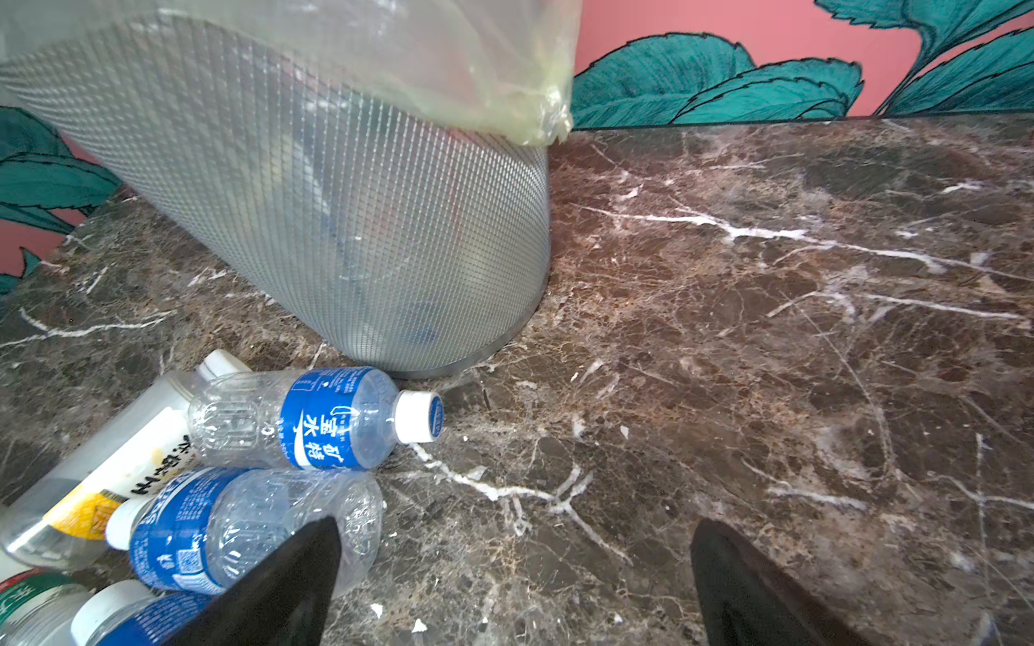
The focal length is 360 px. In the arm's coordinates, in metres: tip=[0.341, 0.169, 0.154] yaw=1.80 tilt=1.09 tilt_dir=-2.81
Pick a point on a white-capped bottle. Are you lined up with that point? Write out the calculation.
White-capped bottle: at (127, 617)
Spot straight below the gripper: (553, 576)
Error right in the image ≈ -0.230 m
Error up in the image ≈ -0.017 m
Image right, in the arm's axes = (cos(yaw), sin(yaw)) = (cos(1.80), sin(1.80)) = (-0.227, 0.974)
Image up, in the arm's axes = (-sin(yaw), cos(yaw)) = (-0.974, -0.227)
Move = error right × image right + error up × image up = -0.230 × (-0.227, 0.974) + (-0.017) × (-0.974, -0.227) = (0.069, -0.220) m
New position = tip + move = (0.341, 0.169) + (0.069, -0.220) = (0.410, -0.051) m
Distance to move = √(0.069² + (-0.220)²) = 0.231 m
Lined up (within 0.02 m)? 0.231 ≥ 0.02, so no
